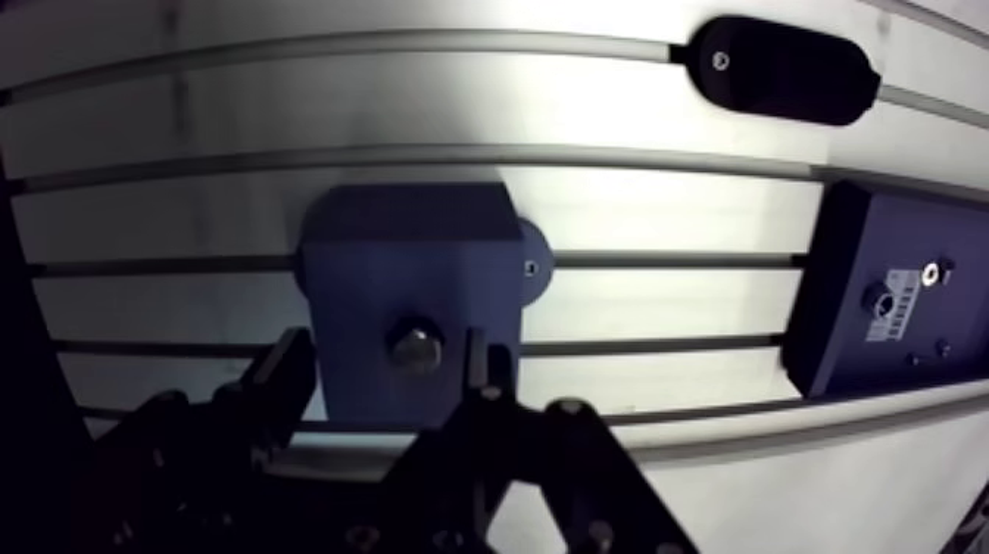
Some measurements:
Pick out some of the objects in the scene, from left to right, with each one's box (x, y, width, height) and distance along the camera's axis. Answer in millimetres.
dark blue box: [300, 183, 224, 246], 184 mm
silver metal bolt: [390, 329, 53, 45], 190 mm
black oval plastic part: [674, 16, 206, 109], 211 mm
dark blue box: [781, 181, 208, 217], 282 mm
silver metal bolt: [937, 258, 18, 28], 271 mm

